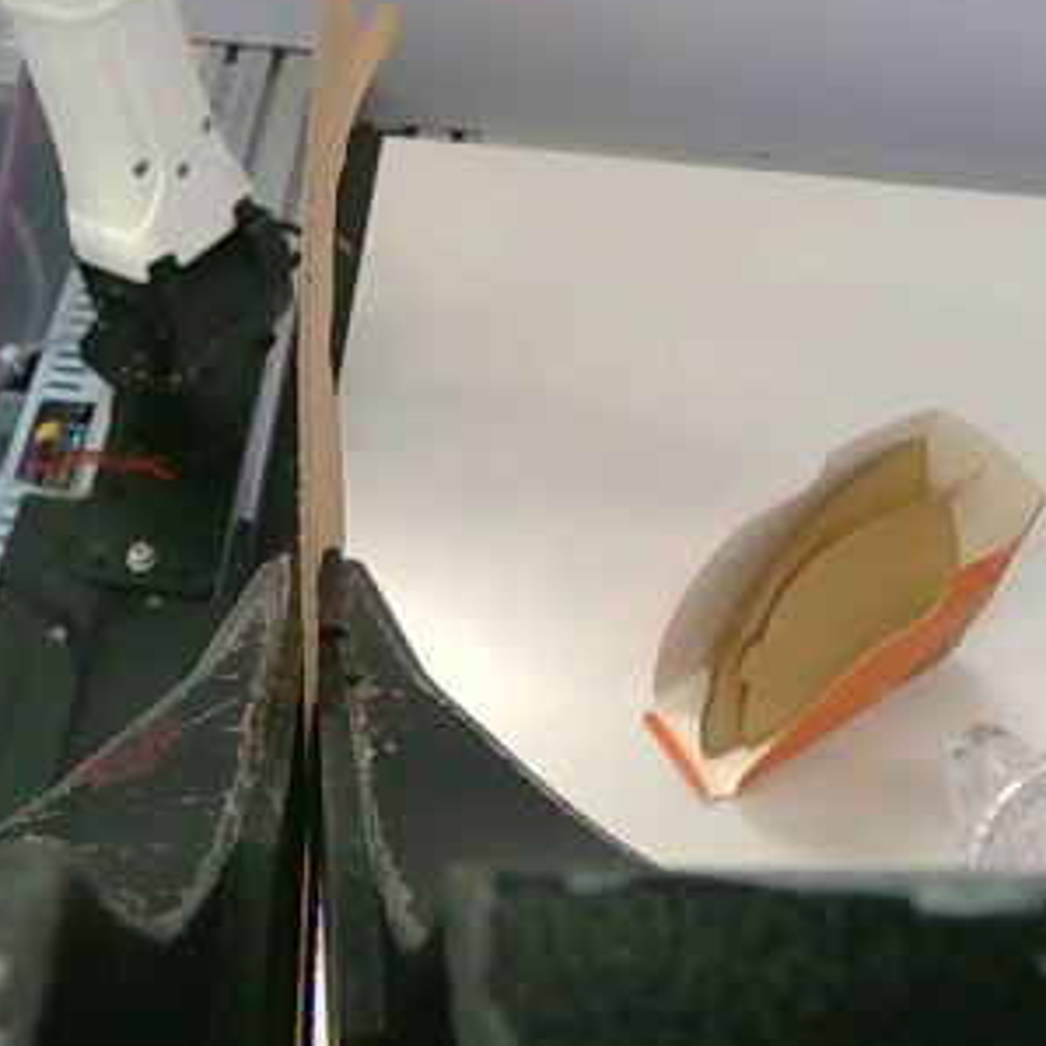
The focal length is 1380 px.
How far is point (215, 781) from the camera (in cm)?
8.7
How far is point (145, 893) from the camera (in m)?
0.066
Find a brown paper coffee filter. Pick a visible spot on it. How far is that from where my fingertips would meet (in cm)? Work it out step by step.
Where the fingertips would meet: at (315, 593), depth ≈ 14.9 cm
Brown paper coffee filter: at (890, 568), depth ≈ 56.1 cm
Ahead = object depth − fingertip depth = 56.1 − 14.9 = 41.2 cm
Right of the fingertips ≈ 22.6 cm
Down from the fingertips ≈ 4.6 cm
Distance = √(ahead² + right² + down²) = √(41.2² + 22.6² + 4.6²) = 47.2 cm
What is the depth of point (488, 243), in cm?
78.9
